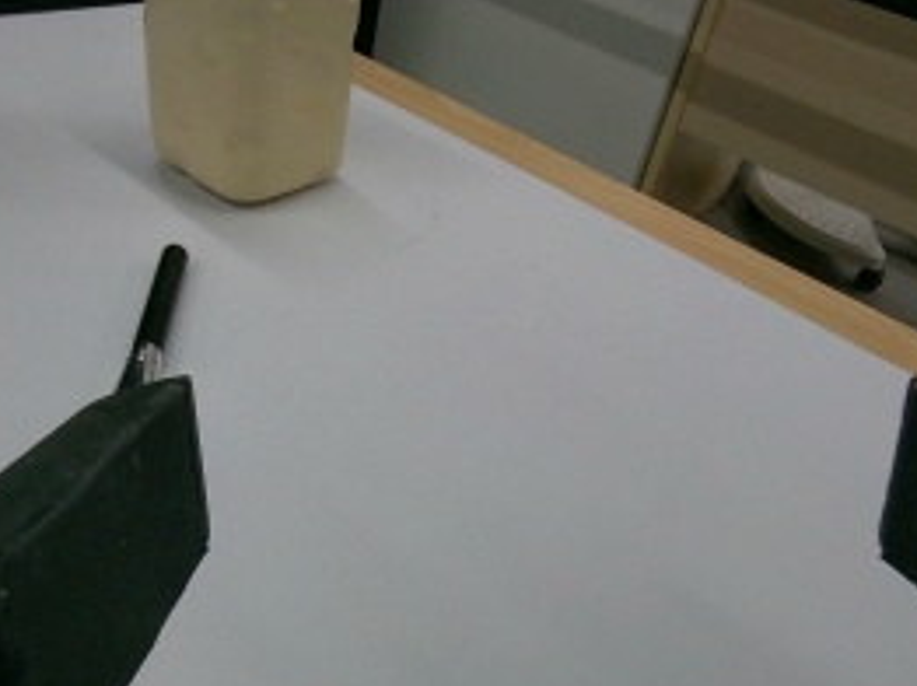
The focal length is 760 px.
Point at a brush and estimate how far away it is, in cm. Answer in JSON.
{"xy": [155, 316], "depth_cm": 30.1}
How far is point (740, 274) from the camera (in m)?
0.48
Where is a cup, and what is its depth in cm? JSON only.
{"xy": [253, 61], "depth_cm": 34.2}
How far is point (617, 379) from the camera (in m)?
0.34
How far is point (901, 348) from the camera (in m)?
0.45
